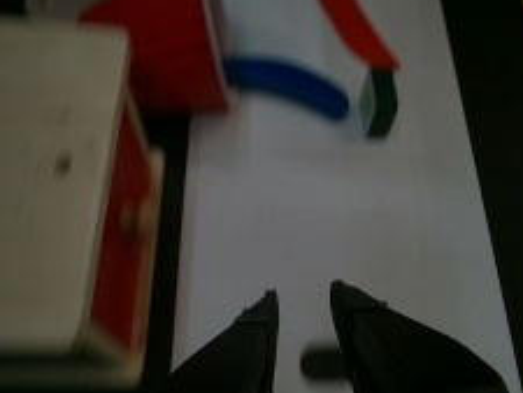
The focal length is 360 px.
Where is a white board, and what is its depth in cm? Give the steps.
Pixel: (289, 198)
Endpoints: (187, 196), (479, 196)
Apparent size = 479 - 187 = 292 px
Actual size ≈ 24.6 cm
Depth = focal length × actual size / apparent size = 360 × 24.6 / 292 = 30.3 cm
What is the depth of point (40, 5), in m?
0.34
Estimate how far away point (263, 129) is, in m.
0.32
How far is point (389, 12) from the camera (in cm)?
38.9
